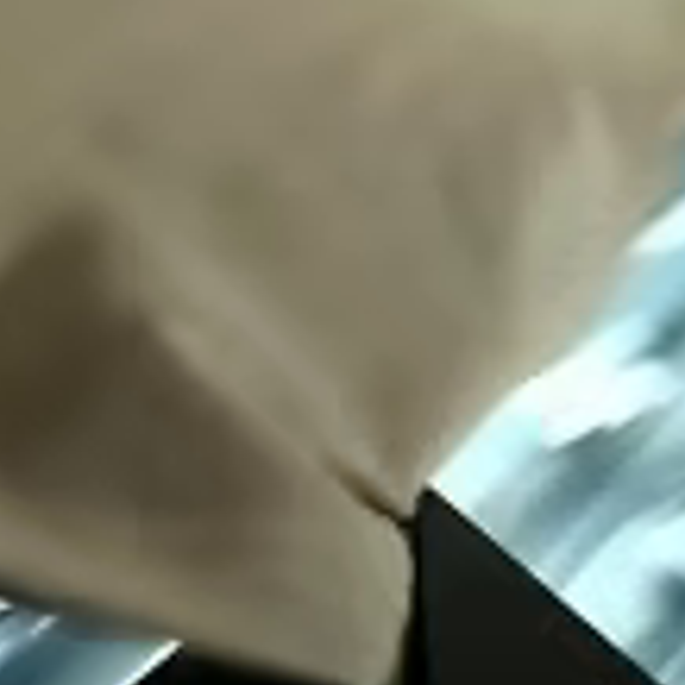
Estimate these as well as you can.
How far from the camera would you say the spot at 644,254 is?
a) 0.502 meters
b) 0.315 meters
a) 0.502 meters
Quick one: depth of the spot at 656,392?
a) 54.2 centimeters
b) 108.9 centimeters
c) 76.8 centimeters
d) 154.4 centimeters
a) 54.2 centimeters
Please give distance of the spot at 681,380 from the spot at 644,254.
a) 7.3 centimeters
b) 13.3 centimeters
a) 7.3 centimeters
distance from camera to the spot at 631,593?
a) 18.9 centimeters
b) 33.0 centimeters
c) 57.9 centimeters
c) 57.9 centimeters
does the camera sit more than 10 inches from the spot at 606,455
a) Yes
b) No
a) Yes
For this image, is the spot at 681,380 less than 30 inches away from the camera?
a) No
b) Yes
b) Yes
